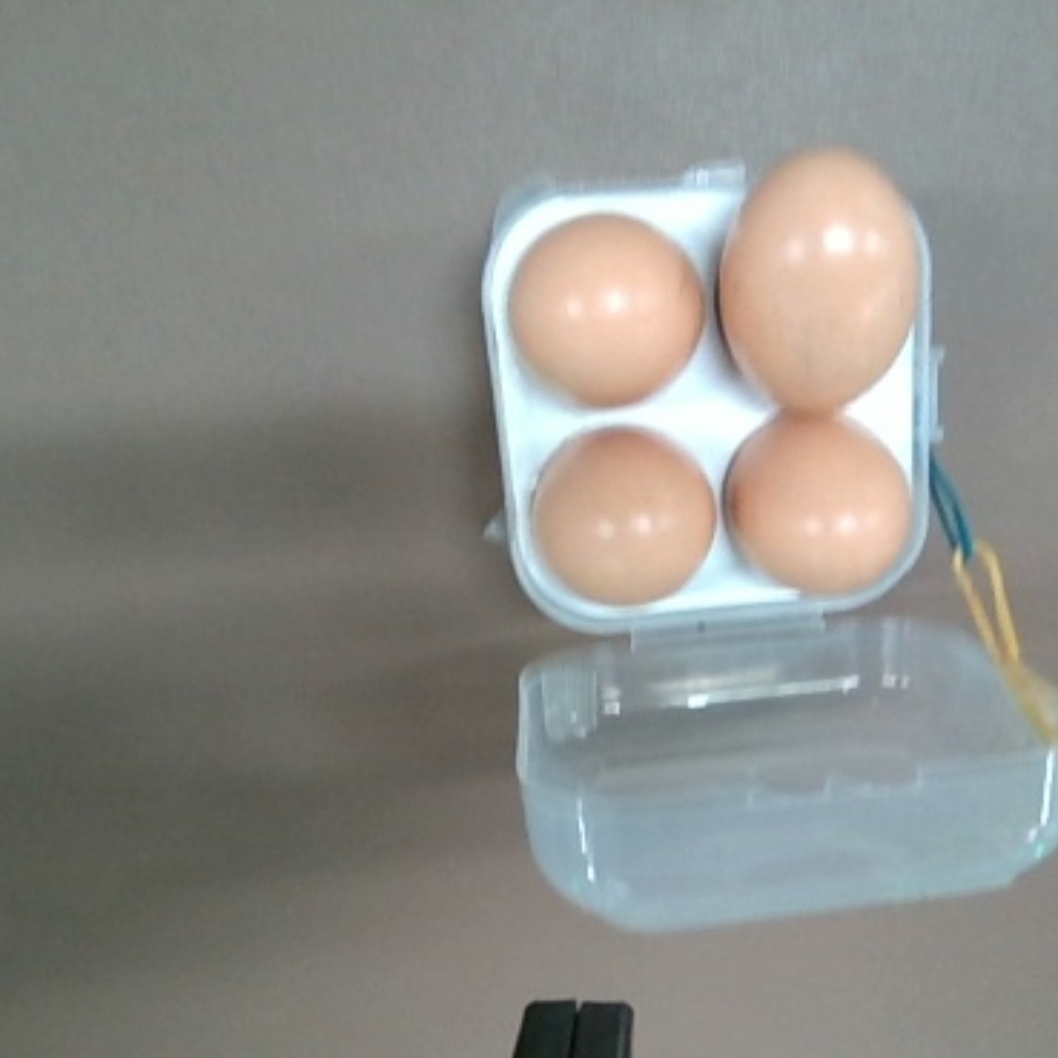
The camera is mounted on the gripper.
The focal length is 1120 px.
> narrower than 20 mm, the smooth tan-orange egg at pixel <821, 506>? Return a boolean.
false
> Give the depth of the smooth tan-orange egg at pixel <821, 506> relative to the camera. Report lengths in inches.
9.7
